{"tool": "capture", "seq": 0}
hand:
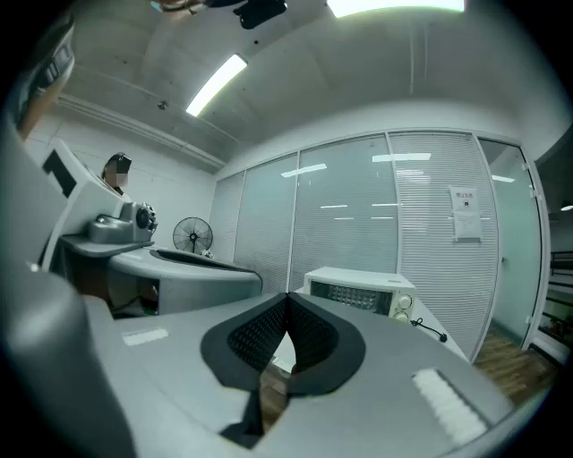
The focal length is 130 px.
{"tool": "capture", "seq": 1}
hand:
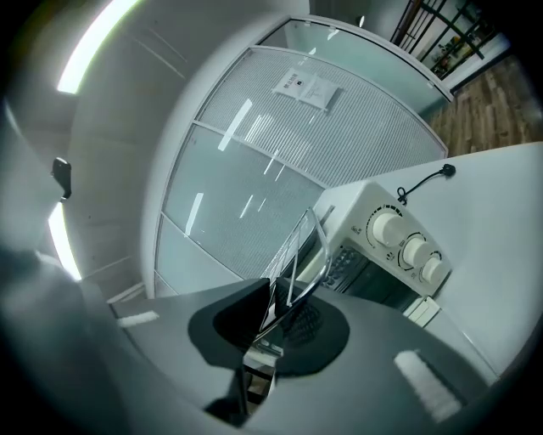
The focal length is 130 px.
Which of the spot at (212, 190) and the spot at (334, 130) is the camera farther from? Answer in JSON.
{"result": "spot at (212, 190)"}

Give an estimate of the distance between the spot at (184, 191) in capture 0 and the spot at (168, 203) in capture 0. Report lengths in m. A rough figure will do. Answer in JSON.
{"result_m": 0.4}

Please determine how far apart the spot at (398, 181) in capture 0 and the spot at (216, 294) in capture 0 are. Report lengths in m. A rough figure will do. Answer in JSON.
{"result_m": 1.5}

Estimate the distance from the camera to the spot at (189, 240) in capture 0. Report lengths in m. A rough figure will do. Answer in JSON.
{"result_m": 2.2}

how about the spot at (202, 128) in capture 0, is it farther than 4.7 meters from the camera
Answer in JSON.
{"result": false}

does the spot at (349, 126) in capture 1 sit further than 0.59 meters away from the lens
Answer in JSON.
{"result": true}

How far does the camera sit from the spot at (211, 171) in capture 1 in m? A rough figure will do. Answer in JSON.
{"result_m": 1.1}

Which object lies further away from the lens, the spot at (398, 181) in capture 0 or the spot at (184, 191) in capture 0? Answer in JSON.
{"result": "spot at (184, 191) in capture 0"}

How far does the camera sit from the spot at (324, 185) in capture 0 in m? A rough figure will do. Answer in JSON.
{"result_m": 1.4}

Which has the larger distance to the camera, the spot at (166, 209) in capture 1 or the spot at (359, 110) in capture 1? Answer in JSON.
{"result": "spot at (166, 209) in capture 1"}

